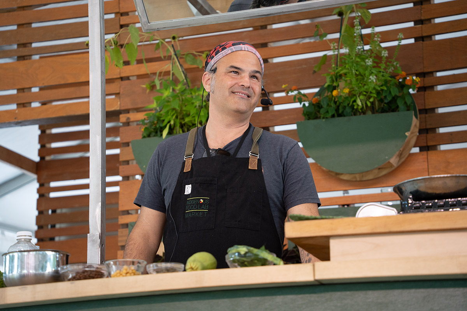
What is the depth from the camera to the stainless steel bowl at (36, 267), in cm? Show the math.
Edges: (3, 268), (68, 263)
Actual size parallel to the image plane ≈ 16.7 cm
Size in pixels = √((68 − 3)² + (268 − 263)²) = 65 px
Focal length ≈ 1030 px
Depth = focal length × actual size / size in pixels = 1030 × 16.7 / 65 = 264.6 cm
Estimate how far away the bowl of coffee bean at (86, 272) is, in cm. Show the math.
Edges: (59, 273), (107, 269)
Actual size parallel to the image plane ≈ 12.2 cm
Size in pixels = √((107 − 59)² + (273 − 269)²) = 48 px
Depth = focal length × actual size / size in pixels = 1030 × 12.2 / 48 = 261.8 cm
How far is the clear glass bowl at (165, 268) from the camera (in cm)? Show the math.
Edges: (146, 268), (184, 265)
Actual size parallel to the image plane ≈ 9.7 cm
Size in pixels = √((184 − 146)² + (268 − 265)²) = 38 px
Depth = focal length × actual size / size in pixels = 1030 × 9.7 / 38 = 262.9 cm
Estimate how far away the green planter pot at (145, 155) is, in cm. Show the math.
Edges: (144, 138), (144, 172)
Actual size parallel to the image plane ≈ 13.6 cm
Size in pixels = 172 − 138 = 34 px
Depth = focal length × actual size / size in pixels = 1030 × 13.6 / 34 = 412.0 cm
